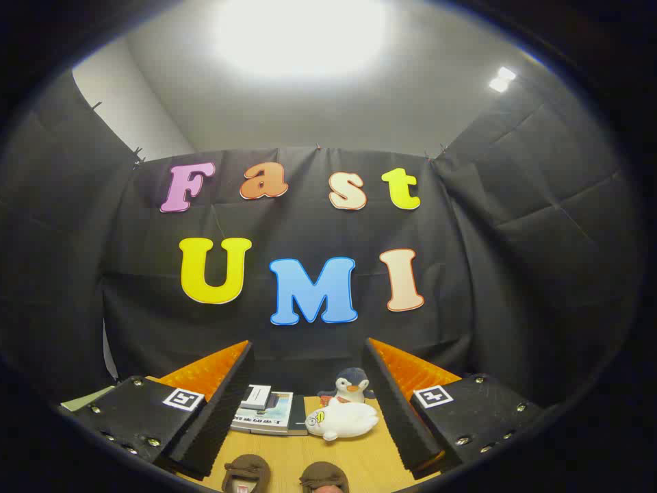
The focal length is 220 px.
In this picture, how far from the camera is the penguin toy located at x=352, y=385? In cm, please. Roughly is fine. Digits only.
52
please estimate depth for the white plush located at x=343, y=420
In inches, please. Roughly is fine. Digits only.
15
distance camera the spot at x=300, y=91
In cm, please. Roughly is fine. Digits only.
181
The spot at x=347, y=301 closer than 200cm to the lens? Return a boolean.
True
